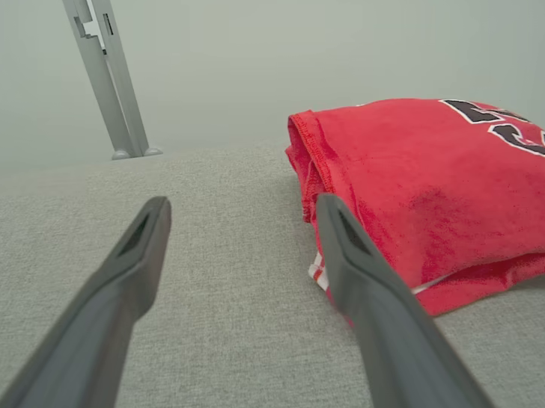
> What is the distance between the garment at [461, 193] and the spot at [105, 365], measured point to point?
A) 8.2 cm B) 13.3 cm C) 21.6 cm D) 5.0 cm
C)
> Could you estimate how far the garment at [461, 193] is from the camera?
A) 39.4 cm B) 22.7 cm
B)
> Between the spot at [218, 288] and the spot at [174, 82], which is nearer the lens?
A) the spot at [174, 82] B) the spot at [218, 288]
B)
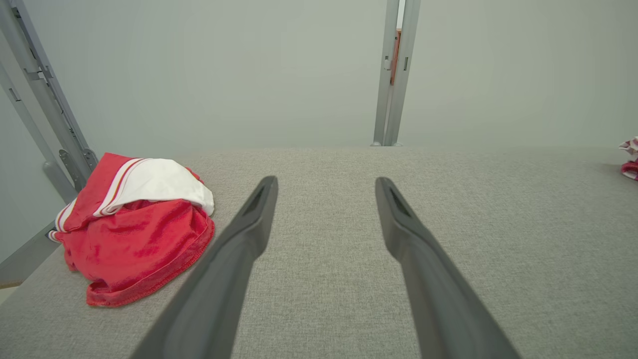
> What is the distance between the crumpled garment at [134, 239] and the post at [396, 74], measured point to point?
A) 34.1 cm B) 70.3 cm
B)
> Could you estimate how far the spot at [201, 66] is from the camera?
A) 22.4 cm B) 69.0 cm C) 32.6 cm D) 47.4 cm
B)
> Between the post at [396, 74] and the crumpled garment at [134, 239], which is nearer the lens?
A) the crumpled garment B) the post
A)
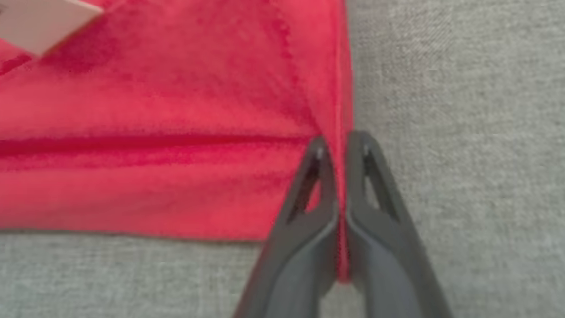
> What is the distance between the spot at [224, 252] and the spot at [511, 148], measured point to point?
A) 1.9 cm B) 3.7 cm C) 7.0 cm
C)
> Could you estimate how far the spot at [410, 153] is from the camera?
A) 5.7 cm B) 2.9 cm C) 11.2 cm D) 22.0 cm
C)
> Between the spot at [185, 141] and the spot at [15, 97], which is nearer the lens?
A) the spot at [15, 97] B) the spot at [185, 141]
B)
